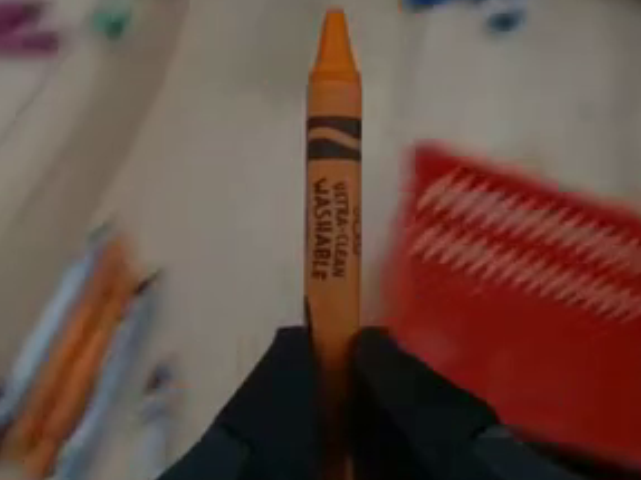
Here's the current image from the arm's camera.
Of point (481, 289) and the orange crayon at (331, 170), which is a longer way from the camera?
Probably point (481, 289).
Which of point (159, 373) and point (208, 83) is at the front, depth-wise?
Point (159, 373), by the look of it.
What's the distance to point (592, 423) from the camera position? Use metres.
Depth: 0.303m.
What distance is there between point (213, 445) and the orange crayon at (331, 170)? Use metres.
The distance is about 0.052m.
